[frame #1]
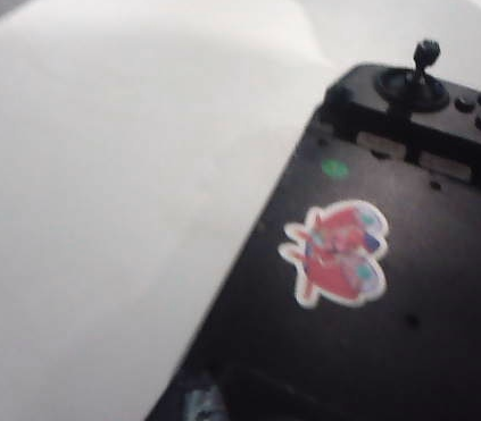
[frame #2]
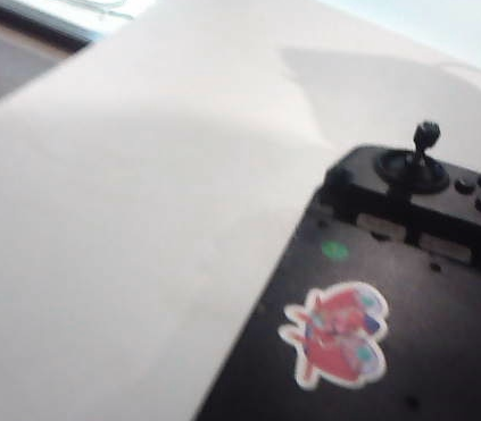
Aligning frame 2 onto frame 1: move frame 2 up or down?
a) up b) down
a
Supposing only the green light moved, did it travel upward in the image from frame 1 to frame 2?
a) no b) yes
a
